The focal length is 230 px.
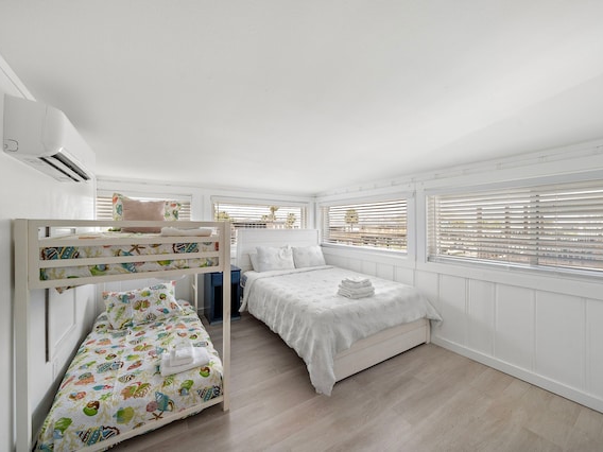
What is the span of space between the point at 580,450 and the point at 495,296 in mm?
1141

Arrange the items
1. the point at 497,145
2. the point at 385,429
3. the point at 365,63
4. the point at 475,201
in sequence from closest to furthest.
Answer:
the point at 365,63, the point at 385,429, the point at 497,145, the point at 475,201

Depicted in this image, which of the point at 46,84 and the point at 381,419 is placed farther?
the point at 381,419

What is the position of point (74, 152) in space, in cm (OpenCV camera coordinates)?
(-143, -47, 145)

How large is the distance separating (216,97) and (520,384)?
3.35 m

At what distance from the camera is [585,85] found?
115cm

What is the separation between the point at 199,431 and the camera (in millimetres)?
1570

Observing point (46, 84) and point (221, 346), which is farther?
point (221, 346)

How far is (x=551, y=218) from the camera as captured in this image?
2.10m

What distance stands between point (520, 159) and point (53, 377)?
4231 millimetres

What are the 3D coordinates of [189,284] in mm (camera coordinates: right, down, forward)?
(-1761, 923, 3611)

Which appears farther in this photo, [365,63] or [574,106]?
[574,106]

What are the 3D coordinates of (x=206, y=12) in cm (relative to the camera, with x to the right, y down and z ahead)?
(-32, -71, 77)

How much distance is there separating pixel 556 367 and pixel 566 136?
191 centimetres

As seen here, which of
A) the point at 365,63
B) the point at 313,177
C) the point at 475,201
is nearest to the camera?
the point at 365,63

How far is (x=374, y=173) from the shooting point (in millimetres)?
3092

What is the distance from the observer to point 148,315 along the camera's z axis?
2515 millimetres

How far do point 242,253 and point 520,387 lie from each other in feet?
11.9

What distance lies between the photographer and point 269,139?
188cm

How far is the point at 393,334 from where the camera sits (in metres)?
2.46

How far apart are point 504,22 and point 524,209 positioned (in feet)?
6.90

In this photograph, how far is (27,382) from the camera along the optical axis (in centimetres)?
113

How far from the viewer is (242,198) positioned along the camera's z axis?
415 centimetres
